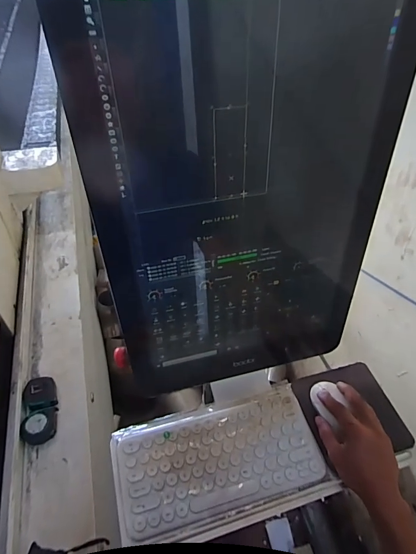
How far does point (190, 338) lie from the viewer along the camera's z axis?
0.49 metres

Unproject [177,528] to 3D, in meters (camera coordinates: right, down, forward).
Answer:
(-0.040, 0.329, 0.476)

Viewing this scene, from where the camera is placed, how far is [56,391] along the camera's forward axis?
3.129 ft

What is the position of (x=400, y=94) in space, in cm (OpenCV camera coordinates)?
(19.0, -18.1, 36.0)

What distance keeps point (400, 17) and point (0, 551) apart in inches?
41.24

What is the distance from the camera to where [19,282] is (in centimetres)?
124.0

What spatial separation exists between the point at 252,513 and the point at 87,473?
0.48 m

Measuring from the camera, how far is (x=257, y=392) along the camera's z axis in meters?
0.62

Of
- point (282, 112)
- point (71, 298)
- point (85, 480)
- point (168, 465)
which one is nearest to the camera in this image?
point (282, 112)

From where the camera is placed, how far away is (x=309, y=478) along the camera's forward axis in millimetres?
519

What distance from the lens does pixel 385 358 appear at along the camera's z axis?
993mm

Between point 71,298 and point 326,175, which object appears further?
point 71,298

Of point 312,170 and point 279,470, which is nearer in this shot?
point 312,170

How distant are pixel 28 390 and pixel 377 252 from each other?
0.95 meters

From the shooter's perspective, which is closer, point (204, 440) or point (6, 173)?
point (204, 440)

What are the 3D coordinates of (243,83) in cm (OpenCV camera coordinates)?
(3.1, -16.9, 31.9)

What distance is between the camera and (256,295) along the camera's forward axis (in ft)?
1.57

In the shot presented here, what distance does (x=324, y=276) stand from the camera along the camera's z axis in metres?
0.48

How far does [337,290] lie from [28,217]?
1.35 metres

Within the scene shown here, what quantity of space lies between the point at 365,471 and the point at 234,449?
7.07 inches

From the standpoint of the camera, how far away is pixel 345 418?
1.750 feet

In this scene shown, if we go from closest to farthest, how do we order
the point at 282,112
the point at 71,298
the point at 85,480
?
the point at 282,112 < the point at 85,480 < the point at 71,298

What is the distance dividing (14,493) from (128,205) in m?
0.75
